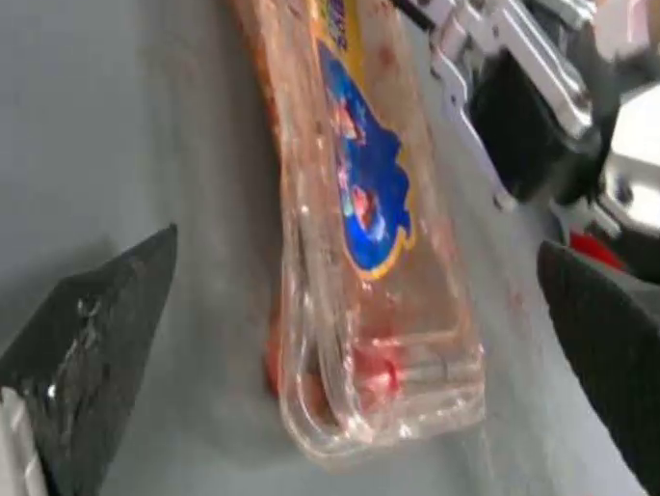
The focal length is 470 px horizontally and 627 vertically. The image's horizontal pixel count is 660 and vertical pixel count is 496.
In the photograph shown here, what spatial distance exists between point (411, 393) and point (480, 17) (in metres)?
0.092

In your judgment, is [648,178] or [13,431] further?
[648,178]

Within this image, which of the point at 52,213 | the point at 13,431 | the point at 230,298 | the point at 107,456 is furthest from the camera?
the point at 230,298

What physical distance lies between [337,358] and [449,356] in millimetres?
55

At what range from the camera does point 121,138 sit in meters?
0.137

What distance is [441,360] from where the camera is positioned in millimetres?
162

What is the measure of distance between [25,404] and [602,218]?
168mm

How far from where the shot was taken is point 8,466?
2.51 inches

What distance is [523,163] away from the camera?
155mm

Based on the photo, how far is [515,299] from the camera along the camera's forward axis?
0.974 ft

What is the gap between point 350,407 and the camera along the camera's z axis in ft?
0.416

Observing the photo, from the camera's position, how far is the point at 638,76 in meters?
0.152

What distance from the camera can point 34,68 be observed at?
0.125m

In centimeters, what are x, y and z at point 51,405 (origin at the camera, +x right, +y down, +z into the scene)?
(-4.4, 1.9, 7.3)

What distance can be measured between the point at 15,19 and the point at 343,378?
11.5cm

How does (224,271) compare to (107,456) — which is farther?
(224,271)

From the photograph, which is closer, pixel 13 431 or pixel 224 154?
pixel 13 431

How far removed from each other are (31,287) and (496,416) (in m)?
0.207

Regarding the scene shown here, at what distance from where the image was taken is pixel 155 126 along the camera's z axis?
0.147 meters

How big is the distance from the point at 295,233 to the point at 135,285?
4.4cm

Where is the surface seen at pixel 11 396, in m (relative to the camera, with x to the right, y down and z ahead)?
(-0.050, 0.017, 0.072)

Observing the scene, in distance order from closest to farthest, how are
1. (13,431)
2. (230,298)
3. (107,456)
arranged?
(13,431)
(107,456)
(230,298)

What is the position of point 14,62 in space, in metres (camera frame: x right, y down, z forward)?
(-0.083, -0.037, 0.122)
